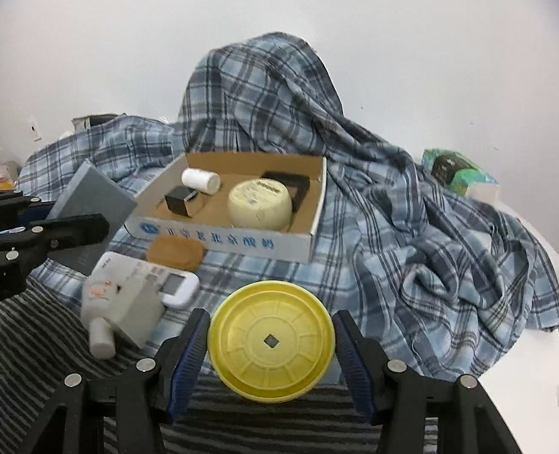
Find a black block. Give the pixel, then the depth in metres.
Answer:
(180, 201), 0.323 metres

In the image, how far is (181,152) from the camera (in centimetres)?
41.7

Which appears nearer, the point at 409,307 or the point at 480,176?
the point at 409,307

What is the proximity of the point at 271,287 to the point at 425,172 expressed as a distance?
0.328m

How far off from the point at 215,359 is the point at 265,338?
0.026m

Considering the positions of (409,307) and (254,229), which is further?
(254,229)

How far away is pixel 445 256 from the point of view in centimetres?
21.3

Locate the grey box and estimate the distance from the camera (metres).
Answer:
[93, 201], 0.128 metres

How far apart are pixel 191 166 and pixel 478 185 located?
48.1 centimetres

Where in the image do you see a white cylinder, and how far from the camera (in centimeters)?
(201, 180), 36.7 centimeters

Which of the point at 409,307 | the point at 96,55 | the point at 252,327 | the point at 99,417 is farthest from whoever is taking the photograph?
the point at 96,55

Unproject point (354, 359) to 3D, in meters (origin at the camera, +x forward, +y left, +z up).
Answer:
(0.084, -0.028, -0.047)

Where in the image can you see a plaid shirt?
(418, 235)

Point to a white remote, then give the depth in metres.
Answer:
(187, 292), 0.223 metres

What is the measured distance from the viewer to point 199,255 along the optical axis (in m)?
0.268

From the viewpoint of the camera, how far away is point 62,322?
170 millimetres

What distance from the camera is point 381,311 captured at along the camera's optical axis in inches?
7.59

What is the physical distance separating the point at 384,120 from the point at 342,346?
0.494 metres

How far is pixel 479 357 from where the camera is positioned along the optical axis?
164mm

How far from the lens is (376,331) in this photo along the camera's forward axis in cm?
18.5

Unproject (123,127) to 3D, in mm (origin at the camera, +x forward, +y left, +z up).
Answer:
(433, 310, 207)

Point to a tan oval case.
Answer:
(176,252)

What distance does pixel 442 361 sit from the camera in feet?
0.543
